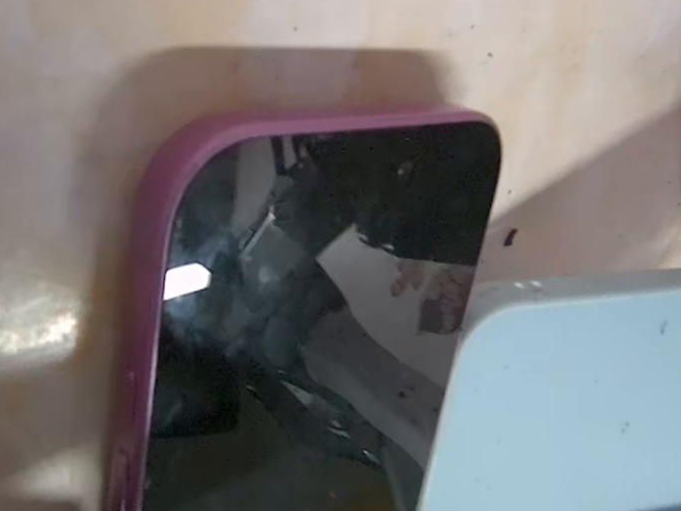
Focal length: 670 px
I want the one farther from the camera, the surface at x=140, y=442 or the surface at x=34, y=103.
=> surface at x=140, y=442
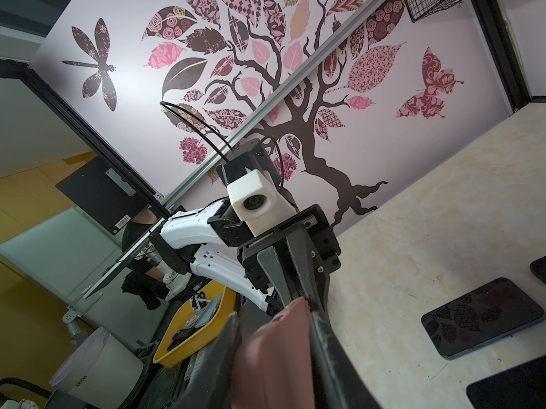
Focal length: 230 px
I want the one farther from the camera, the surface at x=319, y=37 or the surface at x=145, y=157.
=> surface at x=145, y=157
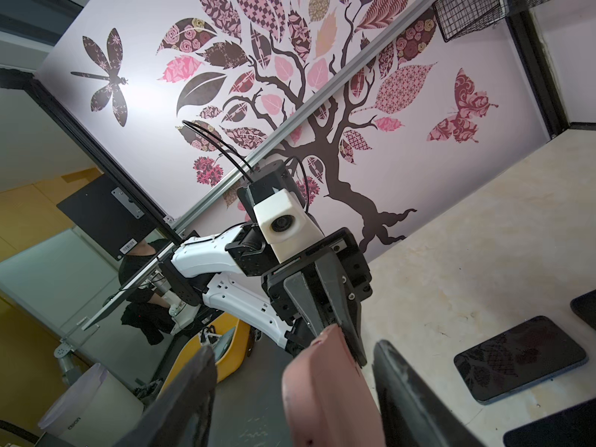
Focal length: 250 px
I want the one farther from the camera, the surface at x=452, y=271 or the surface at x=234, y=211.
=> surface at x=234, y=211
